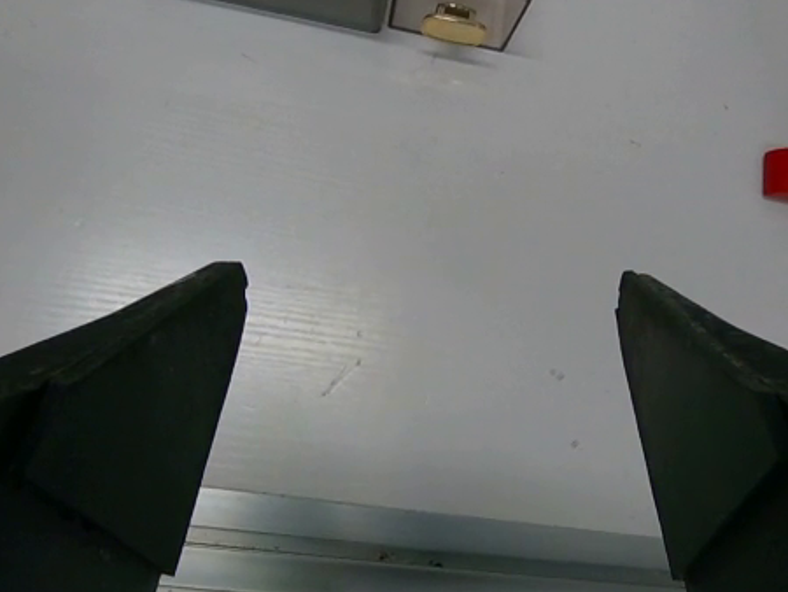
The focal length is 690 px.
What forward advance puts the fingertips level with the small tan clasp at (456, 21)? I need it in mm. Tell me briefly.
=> Estimated 265 mm.
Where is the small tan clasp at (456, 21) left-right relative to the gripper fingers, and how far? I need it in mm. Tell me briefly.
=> From here, 4 mm to the right.
